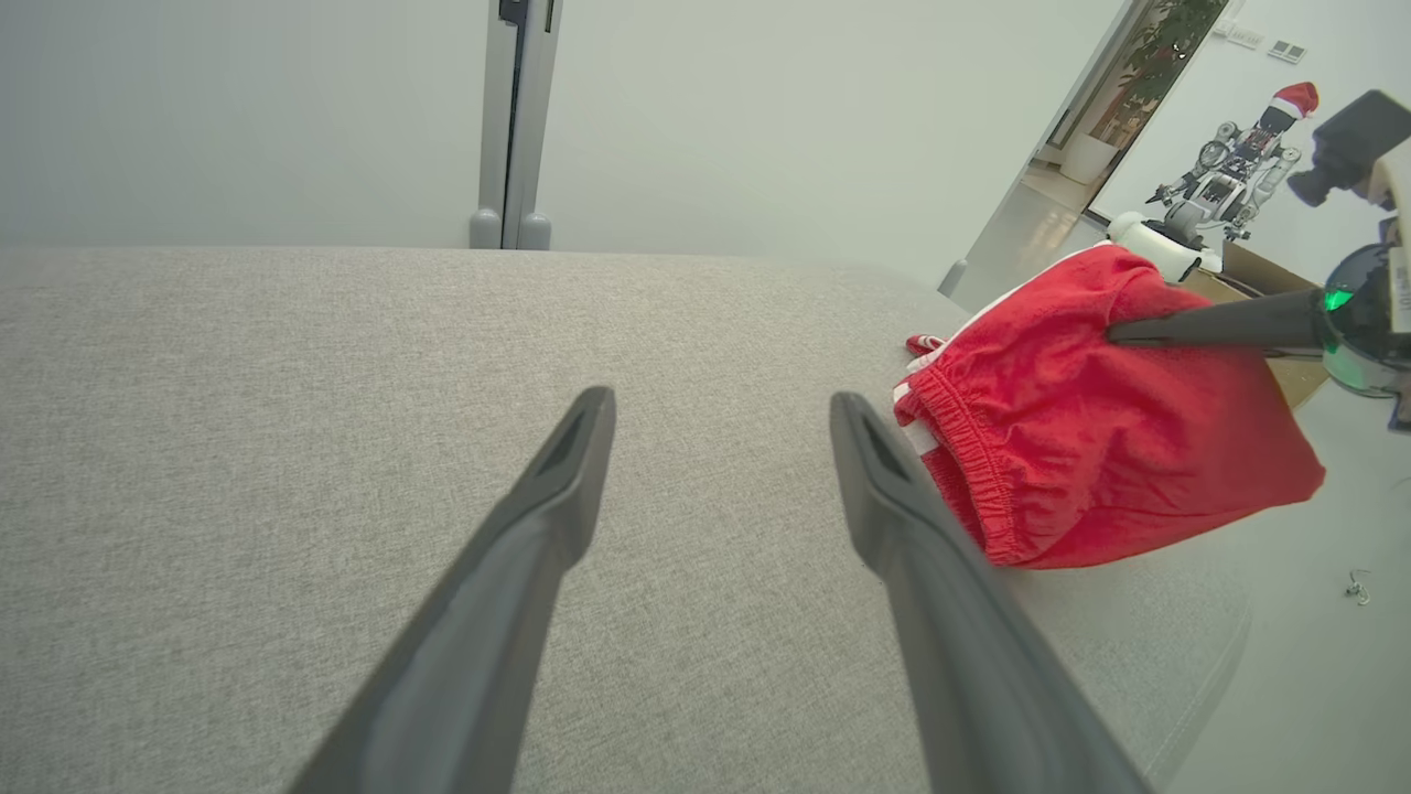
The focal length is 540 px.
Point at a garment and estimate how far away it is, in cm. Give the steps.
Location: (1105, 448)
Edge pixels: (1018, 288), (1172, 542)
Span in pixels = sqrt((1172 - 1018)^2 + (542 - 288)^2) = 297 px
Physical span ≈ 14.7 cm
Depth = focal length * physical span / span in pixels = 540 * 14.7 / 297 = 26.7 cm
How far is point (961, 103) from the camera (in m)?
0.952
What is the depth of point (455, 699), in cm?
5.5
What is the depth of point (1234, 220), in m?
2.646
